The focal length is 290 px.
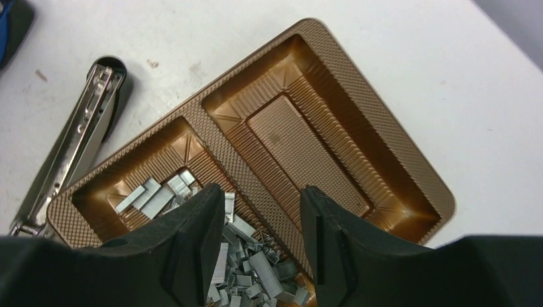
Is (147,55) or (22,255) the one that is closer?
(22,255)

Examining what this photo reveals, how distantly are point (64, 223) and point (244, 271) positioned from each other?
134mm

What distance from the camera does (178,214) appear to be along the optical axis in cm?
10.0

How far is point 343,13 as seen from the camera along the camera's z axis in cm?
28.4

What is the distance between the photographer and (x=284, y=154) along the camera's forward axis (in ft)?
0.86

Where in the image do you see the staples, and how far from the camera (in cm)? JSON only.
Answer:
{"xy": [250, 261], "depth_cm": 23.3}

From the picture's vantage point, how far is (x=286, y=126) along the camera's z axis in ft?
0.87

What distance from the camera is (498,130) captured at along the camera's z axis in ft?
0.98

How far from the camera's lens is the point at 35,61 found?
240mm

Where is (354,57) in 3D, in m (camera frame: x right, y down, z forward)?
(0.081, -0.094, 0.282)

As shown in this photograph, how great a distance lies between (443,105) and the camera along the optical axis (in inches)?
11.47

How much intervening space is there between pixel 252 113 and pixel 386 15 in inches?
6.75

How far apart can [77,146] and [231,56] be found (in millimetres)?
147

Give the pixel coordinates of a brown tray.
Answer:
[397, 119]

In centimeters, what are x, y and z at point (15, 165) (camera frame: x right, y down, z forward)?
(-21.1, 1.0, 23.1)

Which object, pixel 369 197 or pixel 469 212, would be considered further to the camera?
pixel 469 212

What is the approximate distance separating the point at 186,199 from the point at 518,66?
0.37 metres

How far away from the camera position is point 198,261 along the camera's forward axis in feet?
0.32
